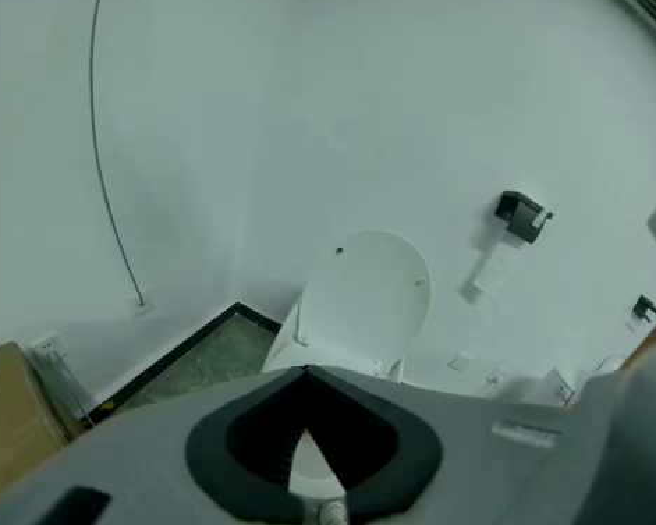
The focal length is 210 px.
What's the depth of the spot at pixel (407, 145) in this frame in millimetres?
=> 705 millimetres
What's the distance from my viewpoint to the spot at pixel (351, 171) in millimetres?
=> 789 millimetres
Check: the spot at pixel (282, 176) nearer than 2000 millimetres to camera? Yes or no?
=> Yes
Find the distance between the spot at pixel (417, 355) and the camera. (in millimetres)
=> 961 millimetres
